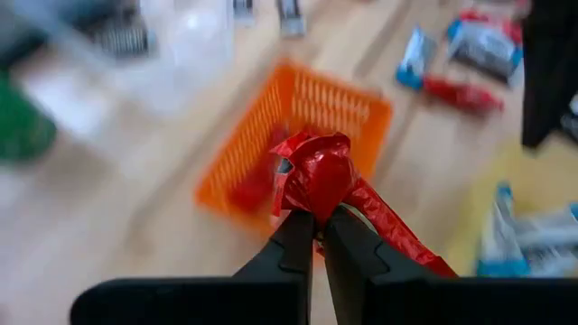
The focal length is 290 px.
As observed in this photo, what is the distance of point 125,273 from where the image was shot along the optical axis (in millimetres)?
237

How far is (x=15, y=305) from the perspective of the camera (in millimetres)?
223

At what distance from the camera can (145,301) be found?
3.6cm

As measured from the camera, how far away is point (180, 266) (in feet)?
0.792

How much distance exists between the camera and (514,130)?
31.8 cm

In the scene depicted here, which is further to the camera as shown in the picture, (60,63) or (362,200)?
(60,63)

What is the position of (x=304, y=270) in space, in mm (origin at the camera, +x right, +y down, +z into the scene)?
(3, 22, 61)

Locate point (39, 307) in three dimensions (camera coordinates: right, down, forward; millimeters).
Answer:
(-194, 109, 224)

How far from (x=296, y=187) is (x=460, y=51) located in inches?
14.34

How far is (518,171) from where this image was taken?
0.289 meters

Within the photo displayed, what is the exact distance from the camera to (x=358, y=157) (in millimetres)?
269

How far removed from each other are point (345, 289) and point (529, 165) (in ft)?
1.040

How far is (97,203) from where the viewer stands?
0.261 meters

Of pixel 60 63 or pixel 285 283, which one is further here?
pixel 60 63

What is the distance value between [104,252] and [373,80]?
0.319 meters

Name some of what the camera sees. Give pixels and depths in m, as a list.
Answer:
- red wrapped candy bar (336,187): 0.099 m

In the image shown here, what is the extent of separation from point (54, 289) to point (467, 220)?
34.8 cm

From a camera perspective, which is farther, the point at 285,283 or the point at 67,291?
the point at 67,291
